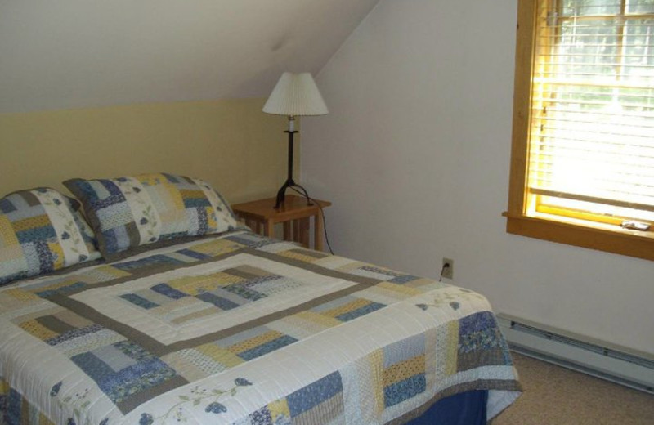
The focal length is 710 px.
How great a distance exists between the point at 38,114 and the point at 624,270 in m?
2.70

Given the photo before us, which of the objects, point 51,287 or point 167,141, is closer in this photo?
point 51,287

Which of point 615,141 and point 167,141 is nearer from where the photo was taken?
point 615,141

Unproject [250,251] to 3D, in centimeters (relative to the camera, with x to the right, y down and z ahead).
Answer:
(-33, 17, 304)

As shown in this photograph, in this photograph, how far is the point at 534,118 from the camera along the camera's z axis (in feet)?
10.9

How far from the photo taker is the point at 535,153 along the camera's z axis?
3359 millimetres

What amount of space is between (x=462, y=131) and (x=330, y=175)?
0.97m

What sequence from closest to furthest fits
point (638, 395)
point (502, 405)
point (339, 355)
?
point (339, 355) → point (502, 405) → point (638, 395)

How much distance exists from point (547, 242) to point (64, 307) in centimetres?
217

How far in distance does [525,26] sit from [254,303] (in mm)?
1829

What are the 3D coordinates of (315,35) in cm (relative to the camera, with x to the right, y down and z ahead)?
(-6, -95, 381)

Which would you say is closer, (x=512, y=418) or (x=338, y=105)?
(x=512, y=418)

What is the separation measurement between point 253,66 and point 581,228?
1.85 metres

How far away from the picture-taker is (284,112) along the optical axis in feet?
11.9

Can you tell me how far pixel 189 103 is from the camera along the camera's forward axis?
375cm

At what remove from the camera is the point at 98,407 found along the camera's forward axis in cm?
180

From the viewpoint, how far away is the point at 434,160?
3.76 metres

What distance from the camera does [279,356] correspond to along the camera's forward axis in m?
2.02

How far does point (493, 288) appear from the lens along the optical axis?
143 inches

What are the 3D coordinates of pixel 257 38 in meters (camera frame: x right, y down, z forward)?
(-0.34, -0.87, 3.54)

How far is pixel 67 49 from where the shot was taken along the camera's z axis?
115 inches

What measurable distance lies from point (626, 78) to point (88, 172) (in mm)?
2466

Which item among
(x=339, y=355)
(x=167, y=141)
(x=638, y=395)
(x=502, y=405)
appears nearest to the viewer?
(x=339, y=355)
